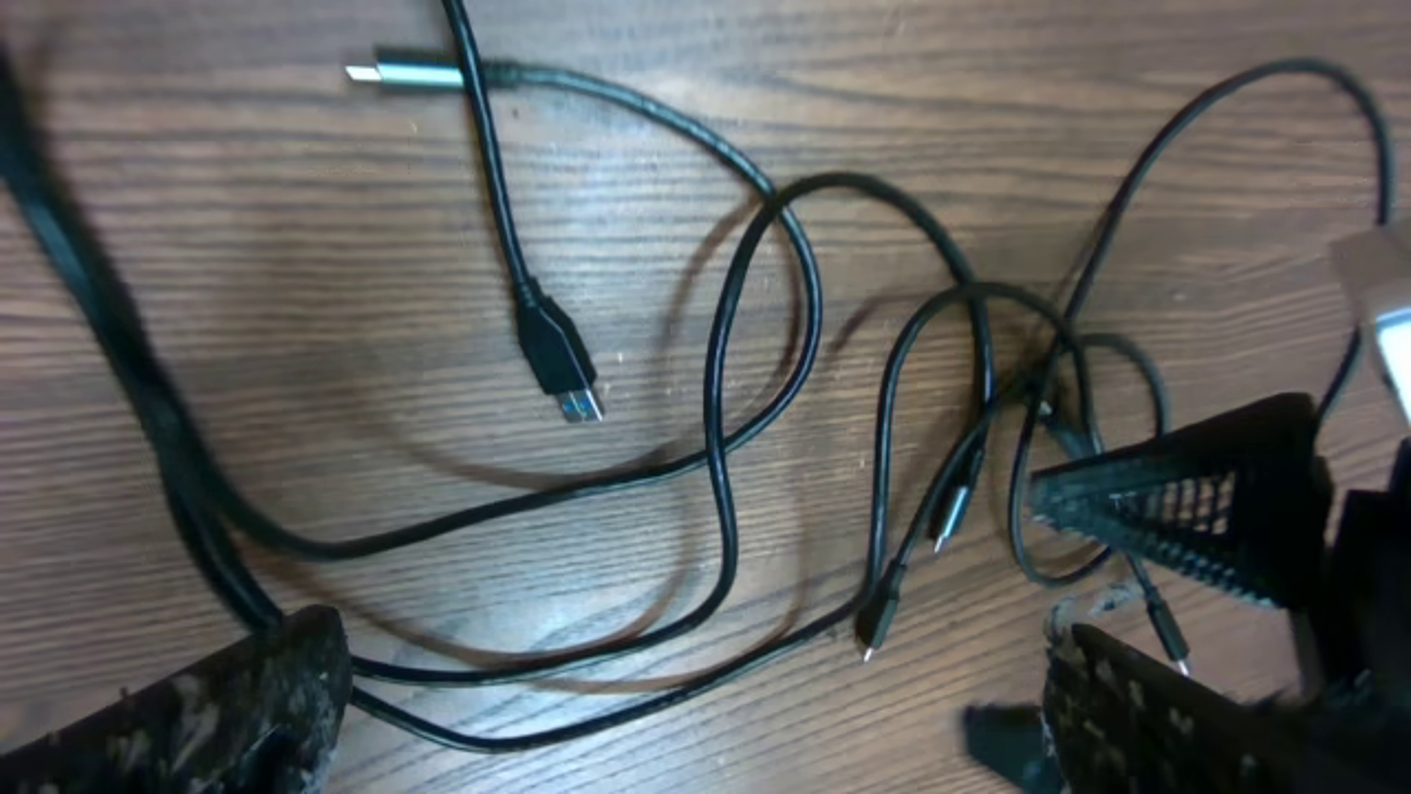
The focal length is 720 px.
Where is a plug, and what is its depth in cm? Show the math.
Pixel: (552, 342)
Endpoints: (521, 285), (588, 419)
Size in pixels = √((588 − 521)² + (419 − 285)²) = 150 px
Actual size ≈ 4.6 cm
Depth = focal length × actual size / size in pixels = 720 × 4.6 / 150 = 22.1 cm
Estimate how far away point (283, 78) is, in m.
0.185
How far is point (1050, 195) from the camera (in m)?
0.260
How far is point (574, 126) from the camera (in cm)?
20.8
